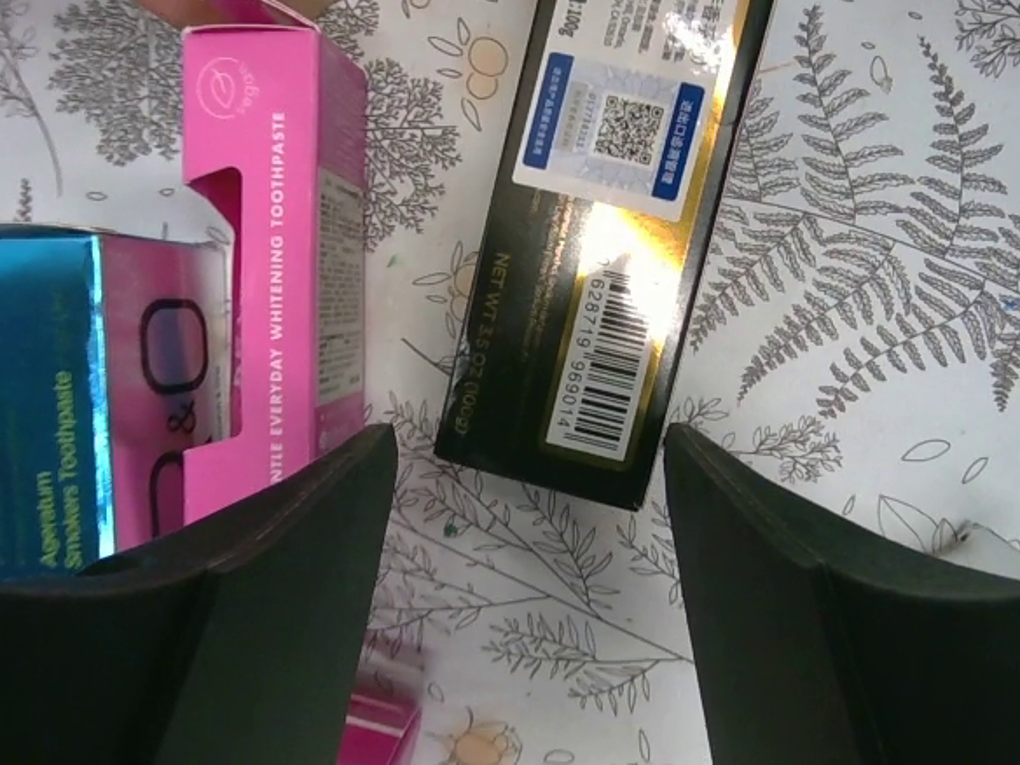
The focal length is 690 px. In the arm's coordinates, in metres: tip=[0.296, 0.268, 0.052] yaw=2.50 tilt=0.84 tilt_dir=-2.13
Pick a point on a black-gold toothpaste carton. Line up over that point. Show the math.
Black-gold toothpaste carton: pixel (650, 21)
Spot straight below the gripper: (526, 441)
Offset right in the image ~ 0.026 m
Offset up in the image ~ 0.087 m
Image right, in the arm's axes = (cos(yaw), sin(yaw)) = (cos(2.50), sin(2.50)) = (-0.801, 0.598)
Image up, in the arm's axes = (-sin(yaw), cos(yaw)) = (-0.598, -0.801)
Move = offset right * image right + offset up * image up = 0.026 * (-0.801, 0.598) + 0.087 * (-0.598, -0.801) = (-0.073, -0.054) m
New position = tip + move = (0.296, 0.268) + (-0.073, -0.054) = (0.223, 0.214) m
Length of the move = sqrt((-0.073)**2 + (-0.054)**2) = 0.091 m
Lined up to begin with (within 0.02 m)? 0.091 >= 0.02, so no
